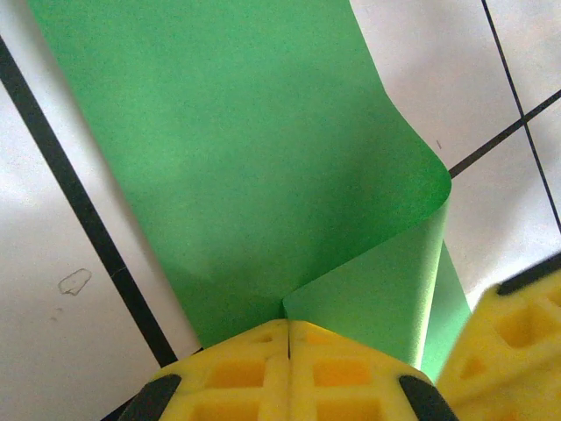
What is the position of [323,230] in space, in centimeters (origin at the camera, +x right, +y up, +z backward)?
(1.3, -0.5, -10.4)

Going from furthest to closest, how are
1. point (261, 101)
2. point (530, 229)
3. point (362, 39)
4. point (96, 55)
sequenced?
point (530, 229) > point (362, 39) > point (261, 101) > point (96, 55)

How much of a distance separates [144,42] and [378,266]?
3.50 inches

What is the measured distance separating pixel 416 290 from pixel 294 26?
3.60 inches

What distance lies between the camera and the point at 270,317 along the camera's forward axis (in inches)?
3.67

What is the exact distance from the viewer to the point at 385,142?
0.121 metres

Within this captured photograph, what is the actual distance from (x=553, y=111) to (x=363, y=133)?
0.155 m

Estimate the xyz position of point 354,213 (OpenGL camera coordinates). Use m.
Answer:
(0.024, 0.000, -0.111)

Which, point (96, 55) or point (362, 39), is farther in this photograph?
point (362, 39)

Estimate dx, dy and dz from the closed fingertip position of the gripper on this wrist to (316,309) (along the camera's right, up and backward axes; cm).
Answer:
(0.9, 0.7, -0.2)

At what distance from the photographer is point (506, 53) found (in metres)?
0.176

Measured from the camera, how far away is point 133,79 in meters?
0.082

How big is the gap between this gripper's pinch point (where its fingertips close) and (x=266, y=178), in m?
0.044

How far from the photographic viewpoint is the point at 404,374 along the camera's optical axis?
0.211 feet

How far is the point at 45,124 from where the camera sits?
0.072 meters

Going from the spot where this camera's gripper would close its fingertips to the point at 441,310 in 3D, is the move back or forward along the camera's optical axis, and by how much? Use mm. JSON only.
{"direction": "forward", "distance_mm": 36}

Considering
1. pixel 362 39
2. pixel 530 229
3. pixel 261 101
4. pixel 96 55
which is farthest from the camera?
pixel 530 229

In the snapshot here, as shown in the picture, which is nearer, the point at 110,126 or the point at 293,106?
the point at 110,126

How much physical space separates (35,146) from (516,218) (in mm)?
191

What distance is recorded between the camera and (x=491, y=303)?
0.275 ft

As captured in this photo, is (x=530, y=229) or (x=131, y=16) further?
(x=530, y=229)

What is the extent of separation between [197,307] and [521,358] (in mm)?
70

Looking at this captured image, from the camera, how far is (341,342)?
0.252ft

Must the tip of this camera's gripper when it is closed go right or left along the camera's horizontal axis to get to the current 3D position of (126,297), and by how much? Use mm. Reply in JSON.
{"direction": "left", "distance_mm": 36}

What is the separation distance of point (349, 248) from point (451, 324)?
2.36 inches

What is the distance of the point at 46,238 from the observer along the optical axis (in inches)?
2.78

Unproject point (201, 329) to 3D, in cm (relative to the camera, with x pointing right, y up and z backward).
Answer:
(-1.9, -2.9, -8.5)
